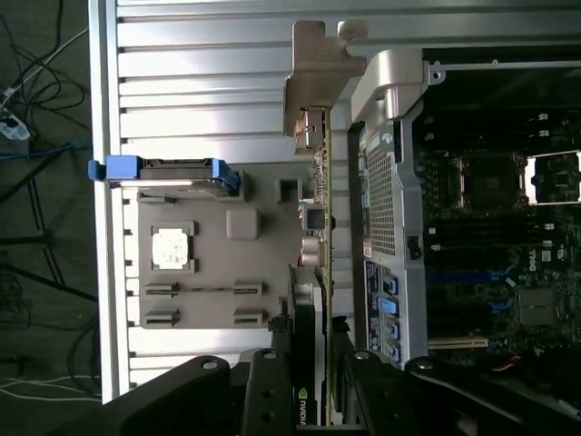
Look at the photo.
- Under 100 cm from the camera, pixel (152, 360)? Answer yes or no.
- Yes
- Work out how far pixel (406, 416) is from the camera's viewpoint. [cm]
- Estimated at 7.5 cm.
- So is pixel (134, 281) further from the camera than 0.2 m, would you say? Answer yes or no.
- Yes
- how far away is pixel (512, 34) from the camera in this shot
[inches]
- 18.5 in.
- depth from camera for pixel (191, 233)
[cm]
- That's 44.8 cm.
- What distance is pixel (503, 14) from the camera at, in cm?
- 47.0 cm.
